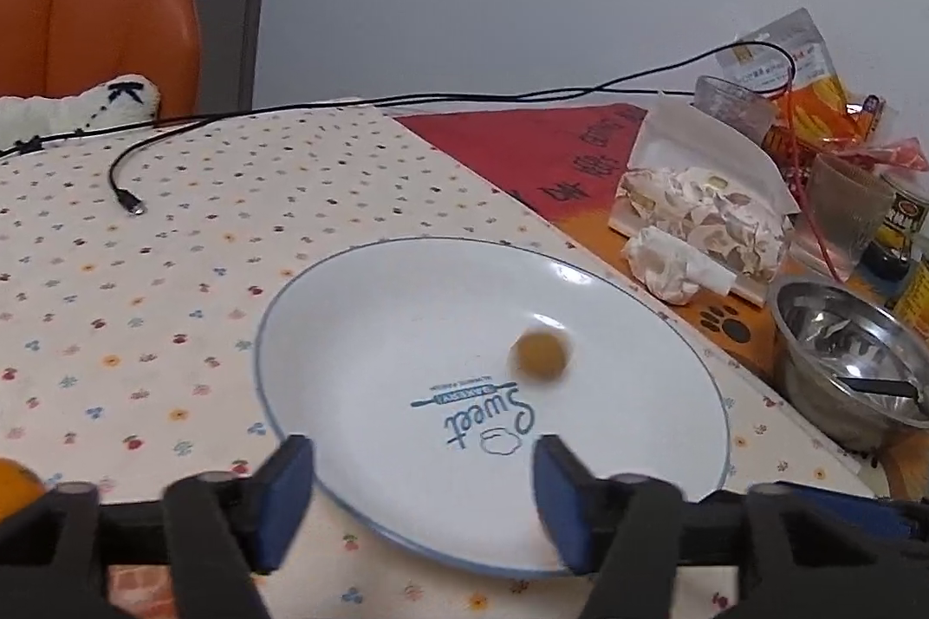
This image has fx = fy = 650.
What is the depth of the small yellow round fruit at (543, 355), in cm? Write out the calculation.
True size ≈ 2.7 cm
Edges: (513, 355), (568, 355)
Size in pixels = 568 - 513 = 55 px
Depth = focal length * true size / size in pixels = 650 * 2.7 / 55 = 31.9 cm
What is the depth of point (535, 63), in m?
1.034
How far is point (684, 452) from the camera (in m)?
0.257
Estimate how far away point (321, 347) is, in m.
0.284
